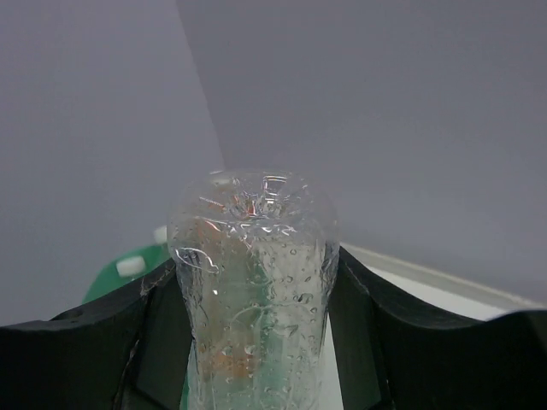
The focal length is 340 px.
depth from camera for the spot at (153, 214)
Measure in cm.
66.7 cm.

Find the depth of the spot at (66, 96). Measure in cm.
48.2 cm.

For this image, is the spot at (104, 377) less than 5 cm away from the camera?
No.

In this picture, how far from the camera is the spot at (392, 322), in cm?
6.6 cm.

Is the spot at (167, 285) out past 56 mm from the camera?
Yes.

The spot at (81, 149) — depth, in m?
0.517 m.

